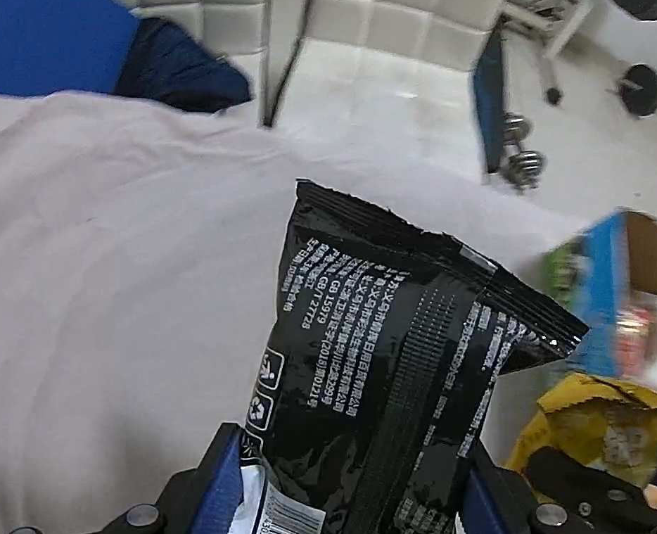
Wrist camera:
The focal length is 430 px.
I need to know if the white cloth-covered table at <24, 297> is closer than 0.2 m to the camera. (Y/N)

N

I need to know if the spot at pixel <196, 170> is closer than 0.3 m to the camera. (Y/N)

N

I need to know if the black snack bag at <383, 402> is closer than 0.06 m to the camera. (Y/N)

N

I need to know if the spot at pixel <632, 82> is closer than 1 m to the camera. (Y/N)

N

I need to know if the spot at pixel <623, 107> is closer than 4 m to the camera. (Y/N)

Y

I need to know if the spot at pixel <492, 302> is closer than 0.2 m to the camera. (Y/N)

Y

